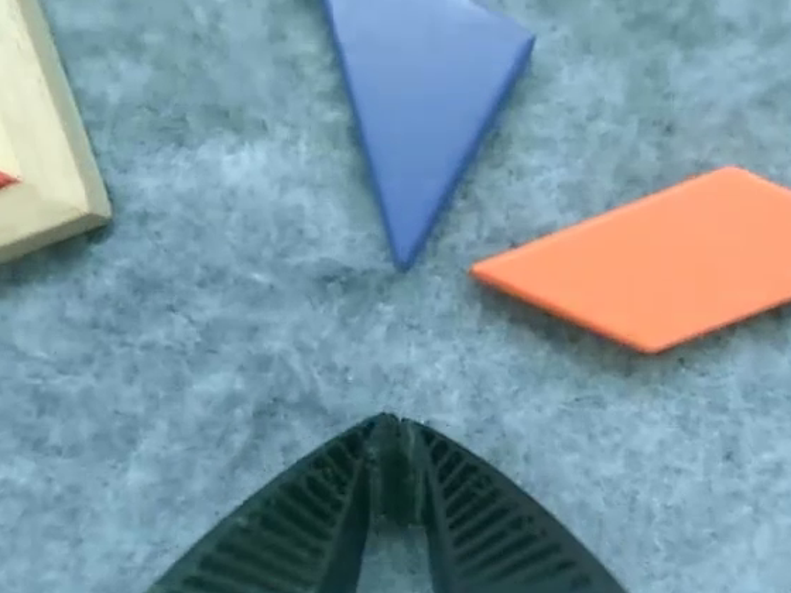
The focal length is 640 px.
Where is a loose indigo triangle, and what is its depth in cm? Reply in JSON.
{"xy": [418, 89], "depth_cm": 11.9}
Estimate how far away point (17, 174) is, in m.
0.12
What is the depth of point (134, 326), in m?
0.13
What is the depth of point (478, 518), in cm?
9.8
